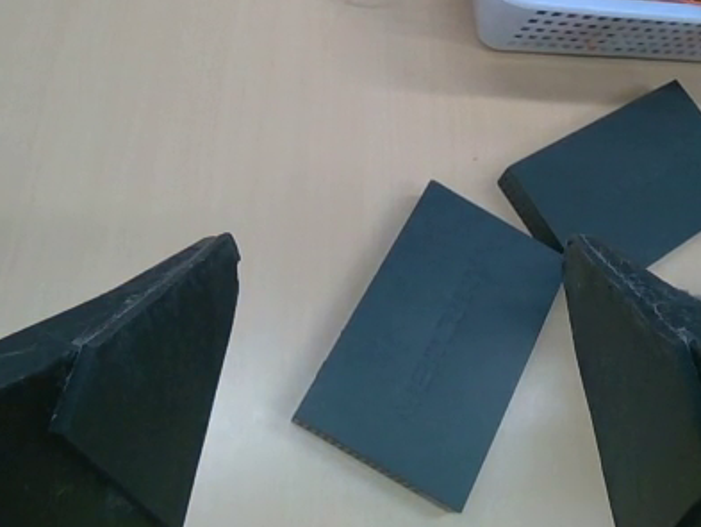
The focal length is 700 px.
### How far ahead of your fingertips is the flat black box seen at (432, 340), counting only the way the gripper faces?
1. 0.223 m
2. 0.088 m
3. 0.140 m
2

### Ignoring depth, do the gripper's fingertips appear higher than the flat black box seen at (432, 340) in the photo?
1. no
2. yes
2

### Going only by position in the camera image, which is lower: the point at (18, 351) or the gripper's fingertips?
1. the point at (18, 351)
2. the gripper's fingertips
1

